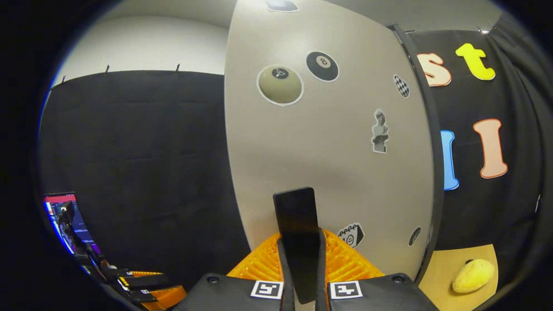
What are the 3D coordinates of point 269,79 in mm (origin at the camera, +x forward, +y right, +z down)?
(146, -8, -75)

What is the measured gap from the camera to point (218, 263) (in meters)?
1.009

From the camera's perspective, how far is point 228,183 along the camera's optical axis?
120.0 cm

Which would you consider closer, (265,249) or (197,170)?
(265,249)

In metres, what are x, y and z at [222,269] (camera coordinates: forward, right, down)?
(1.010, -0.431, 0.905)

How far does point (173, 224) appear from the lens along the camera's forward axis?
0.912 metres

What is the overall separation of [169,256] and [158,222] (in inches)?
10.40

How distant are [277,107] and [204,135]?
3.707 feet

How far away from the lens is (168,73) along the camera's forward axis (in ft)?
3.313

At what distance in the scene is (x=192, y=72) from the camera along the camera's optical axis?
114.0 centimetres

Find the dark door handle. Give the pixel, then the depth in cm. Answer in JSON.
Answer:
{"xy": [298, 227], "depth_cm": 11.7}

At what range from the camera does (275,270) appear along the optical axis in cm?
8.1

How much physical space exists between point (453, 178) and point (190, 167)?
56.88 inches

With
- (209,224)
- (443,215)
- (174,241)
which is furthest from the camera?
(209,224)

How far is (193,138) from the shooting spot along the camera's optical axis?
110.7cm

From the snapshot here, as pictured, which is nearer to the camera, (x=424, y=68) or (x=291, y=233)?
(x=291, y=233)

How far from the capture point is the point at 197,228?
1002 millimetres

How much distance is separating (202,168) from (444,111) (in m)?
1.411
